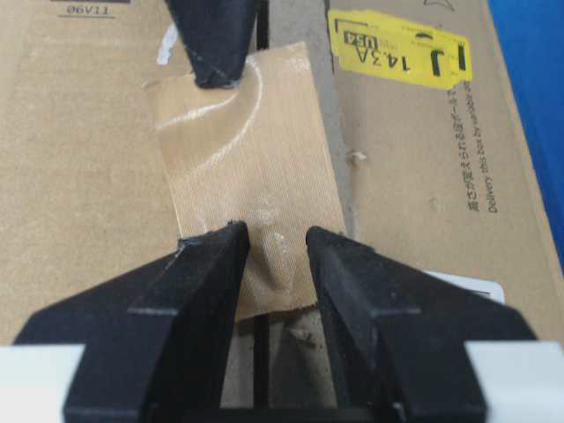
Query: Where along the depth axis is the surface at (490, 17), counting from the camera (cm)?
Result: 25.0 centimetres
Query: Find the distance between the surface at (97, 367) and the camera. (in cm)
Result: 8.1 centimetres
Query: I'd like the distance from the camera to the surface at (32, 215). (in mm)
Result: 173 millimetres
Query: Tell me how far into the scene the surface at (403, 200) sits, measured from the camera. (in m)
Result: 0.193 metres
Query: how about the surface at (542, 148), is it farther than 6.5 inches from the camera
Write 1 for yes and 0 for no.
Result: 1
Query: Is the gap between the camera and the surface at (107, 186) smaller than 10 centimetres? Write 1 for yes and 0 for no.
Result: 0
